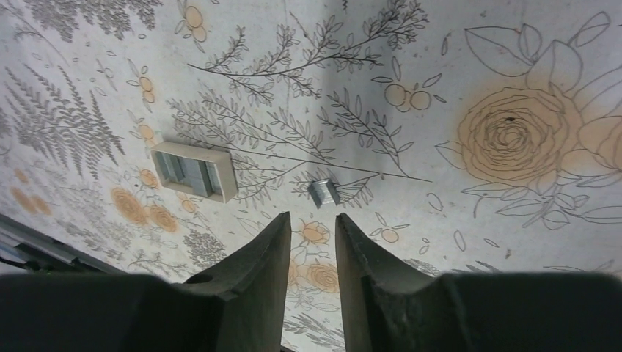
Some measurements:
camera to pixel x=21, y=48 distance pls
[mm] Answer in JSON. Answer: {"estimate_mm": 226}
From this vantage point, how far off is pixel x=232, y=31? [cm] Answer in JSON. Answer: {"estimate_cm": 15.0}
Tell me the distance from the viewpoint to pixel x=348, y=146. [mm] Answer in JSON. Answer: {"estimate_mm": 155}
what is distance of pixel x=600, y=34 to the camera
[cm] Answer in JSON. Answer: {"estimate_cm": 9.7}
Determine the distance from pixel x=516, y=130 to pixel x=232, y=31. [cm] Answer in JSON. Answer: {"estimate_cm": 13.0}
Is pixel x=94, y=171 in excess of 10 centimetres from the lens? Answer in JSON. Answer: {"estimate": true}
